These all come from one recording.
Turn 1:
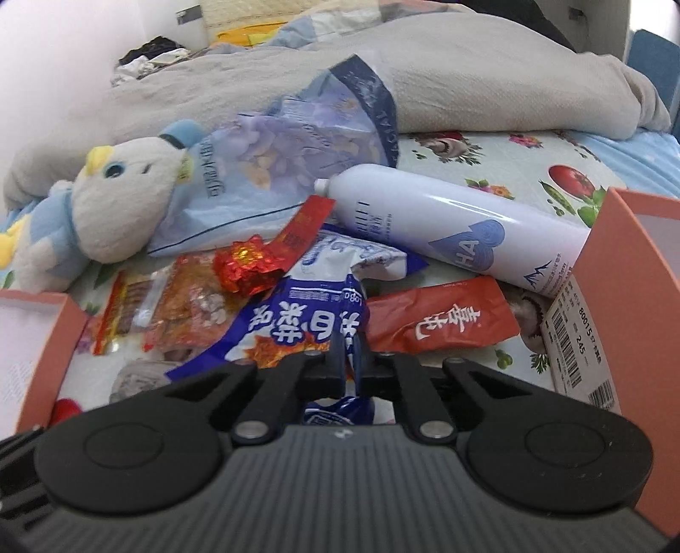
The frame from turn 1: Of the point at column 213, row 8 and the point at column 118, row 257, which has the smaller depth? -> The point at column 118, row 257
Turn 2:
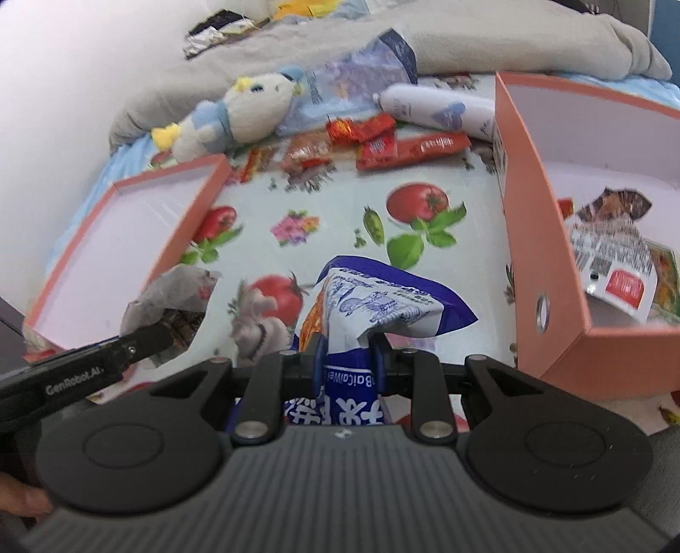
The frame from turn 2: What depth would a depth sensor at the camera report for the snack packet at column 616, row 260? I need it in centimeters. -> 19.3 cm
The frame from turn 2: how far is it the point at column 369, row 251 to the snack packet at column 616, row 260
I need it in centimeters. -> 23.6 cm
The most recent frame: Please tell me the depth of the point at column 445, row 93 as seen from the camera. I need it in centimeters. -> 37.7 cm
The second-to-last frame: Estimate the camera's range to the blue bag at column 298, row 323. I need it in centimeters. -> 17.6 cm
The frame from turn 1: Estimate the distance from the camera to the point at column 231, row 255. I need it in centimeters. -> 21.7 cm
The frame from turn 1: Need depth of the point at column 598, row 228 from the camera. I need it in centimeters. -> 12.4 cm
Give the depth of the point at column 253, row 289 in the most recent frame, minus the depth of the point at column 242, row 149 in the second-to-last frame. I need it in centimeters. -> 4.3 cm
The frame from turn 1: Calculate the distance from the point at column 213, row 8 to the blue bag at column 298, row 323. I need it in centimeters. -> 190.5 cm
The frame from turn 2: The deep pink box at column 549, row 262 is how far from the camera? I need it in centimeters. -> 15.2 cm
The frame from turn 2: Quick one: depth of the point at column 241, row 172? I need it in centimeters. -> 45.7 cm
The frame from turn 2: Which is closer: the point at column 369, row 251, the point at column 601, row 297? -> The point at column 601, row 297
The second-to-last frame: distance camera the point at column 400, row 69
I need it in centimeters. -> 36.1 cm
